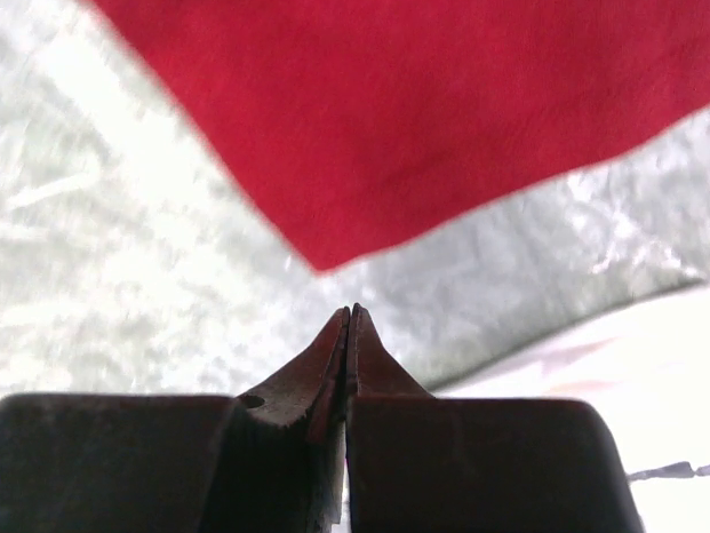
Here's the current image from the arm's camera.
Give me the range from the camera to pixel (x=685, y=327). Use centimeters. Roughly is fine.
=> 19
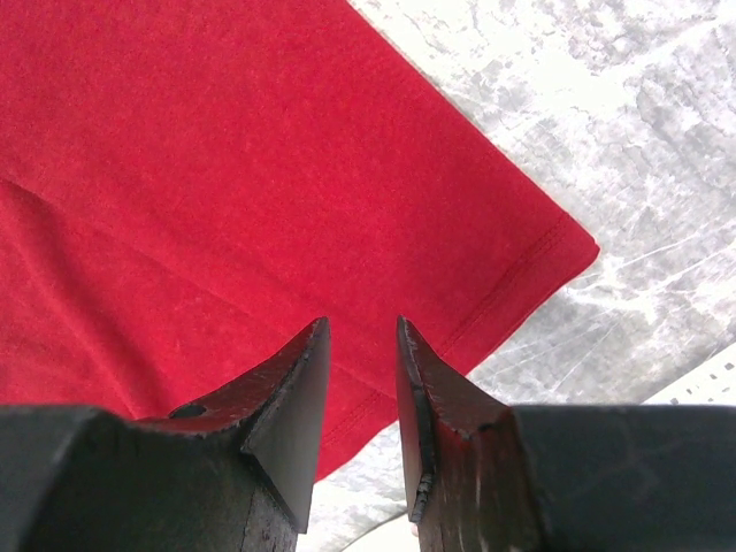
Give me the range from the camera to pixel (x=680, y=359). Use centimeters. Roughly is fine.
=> 27
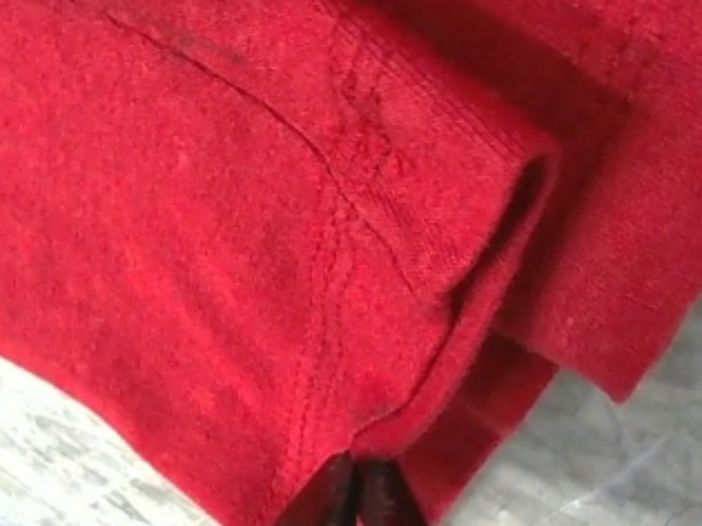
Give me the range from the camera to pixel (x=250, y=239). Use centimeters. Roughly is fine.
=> 14
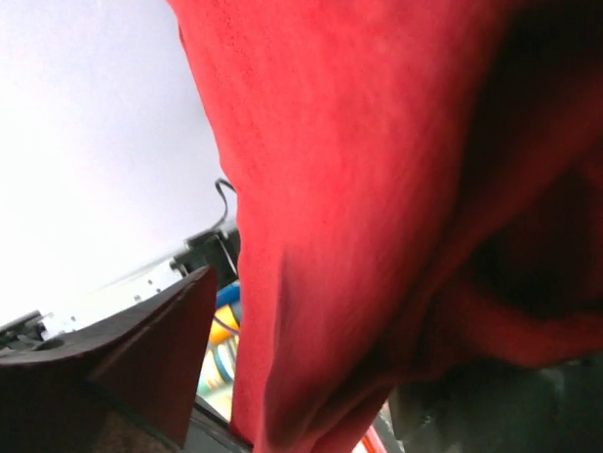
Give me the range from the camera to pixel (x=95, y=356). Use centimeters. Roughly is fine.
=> 7
